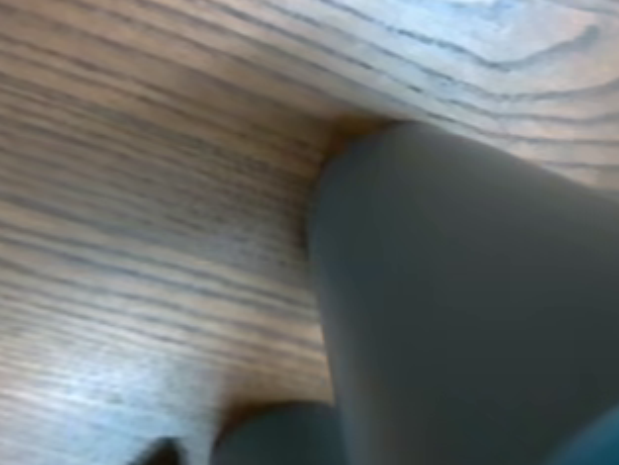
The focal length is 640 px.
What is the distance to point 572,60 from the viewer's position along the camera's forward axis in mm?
218

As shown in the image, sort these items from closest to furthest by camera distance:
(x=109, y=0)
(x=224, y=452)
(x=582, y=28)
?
(x=109, y=0) → (x=582, y=28) → (x=224, y=452)

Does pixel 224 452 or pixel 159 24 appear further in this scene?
pixel 224 452

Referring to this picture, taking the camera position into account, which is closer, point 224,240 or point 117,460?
point 224,240

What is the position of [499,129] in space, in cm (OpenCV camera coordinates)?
(6.6, -3.6, 22.4)

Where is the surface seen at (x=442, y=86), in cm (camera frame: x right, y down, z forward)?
(4.5, -4.9, 21.6)

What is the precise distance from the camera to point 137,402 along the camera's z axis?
0.797 ft

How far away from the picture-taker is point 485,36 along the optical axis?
0.212 meters

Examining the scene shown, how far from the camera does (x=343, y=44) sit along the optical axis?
0.207 meters

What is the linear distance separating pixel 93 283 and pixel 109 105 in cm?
6.2

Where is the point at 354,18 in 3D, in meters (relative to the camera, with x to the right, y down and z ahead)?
(0.015, -0.068, 0.205)

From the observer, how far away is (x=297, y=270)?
0.232m

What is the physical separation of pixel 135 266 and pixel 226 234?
3.3cm

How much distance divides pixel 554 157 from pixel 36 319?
0.193 metres

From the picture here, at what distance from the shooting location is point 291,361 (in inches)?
9.64

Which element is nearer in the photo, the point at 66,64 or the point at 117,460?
the point at 66,64

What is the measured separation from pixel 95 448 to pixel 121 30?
15.5 centimetres

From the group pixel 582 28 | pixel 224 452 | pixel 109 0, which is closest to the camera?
pixel 109 0

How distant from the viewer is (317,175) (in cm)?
22.1

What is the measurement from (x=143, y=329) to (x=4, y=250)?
0.054 metres

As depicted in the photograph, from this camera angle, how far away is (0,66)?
0.197 m

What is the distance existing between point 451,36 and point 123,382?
6.66 inches

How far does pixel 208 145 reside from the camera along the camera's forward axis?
213 millimetres
